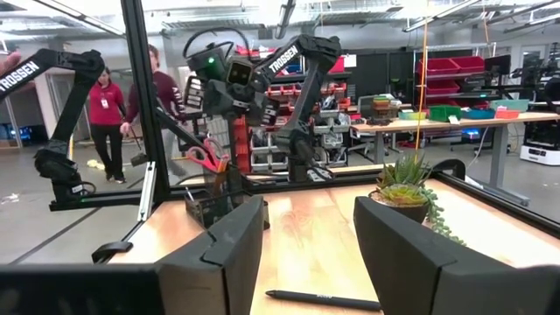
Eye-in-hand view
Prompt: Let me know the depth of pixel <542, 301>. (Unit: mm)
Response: That's 36 mm.

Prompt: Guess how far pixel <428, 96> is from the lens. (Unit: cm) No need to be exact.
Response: Somewhere near 466 cm.

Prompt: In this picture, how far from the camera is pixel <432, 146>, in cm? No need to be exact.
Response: It's 471 cm away.

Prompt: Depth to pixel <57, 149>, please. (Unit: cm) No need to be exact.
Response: 69 cm from the camera.

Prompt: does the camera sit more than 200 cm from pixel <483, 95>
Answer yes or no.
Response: yes

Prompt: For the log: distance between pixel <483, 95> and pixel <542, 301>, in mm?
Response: Looks like 4627 mm.

